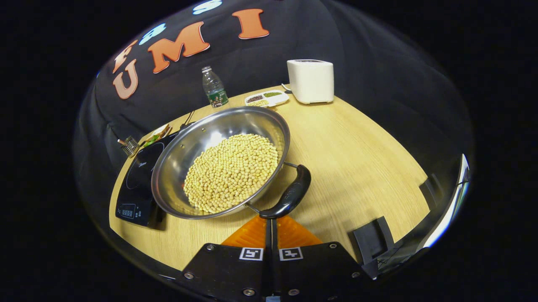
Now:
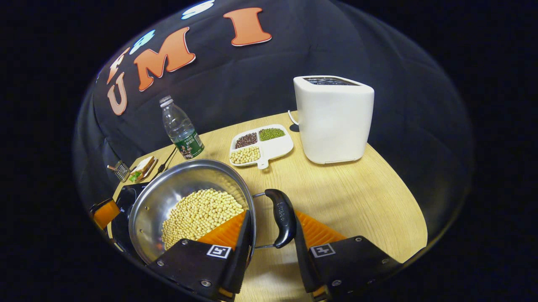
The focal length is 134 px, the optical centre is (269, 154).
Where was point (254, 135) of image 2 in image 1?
[259, 96]
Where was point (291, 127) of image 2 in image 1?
[286, 91]
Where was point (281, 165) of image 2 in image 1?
[283, 107]
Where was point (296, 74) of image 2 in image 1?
[288, 59]
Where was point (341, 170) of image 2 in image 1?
[320, 107]
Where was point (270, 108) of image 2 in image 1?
[267, 84]
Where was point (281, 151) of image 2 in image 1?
[281, 100]
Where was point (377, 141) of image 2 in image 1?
hidden
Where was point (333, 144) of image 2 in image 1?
[313, 91]
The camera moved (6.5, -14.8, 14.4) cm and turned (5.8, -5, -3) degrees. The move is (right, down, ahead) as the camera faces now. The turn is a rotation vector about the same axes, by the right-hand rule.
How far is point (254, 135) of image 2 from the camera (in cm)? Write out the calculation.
Match in image 1: (259, 96)
Lens distortion: too large to triangulate
Depth: about 35.7 cm
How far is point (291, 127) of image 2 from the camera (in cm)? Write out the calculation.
Match in image 1: (286, 91)
Lens distortion: too large to triangulate
Depth: about 37.1 cm
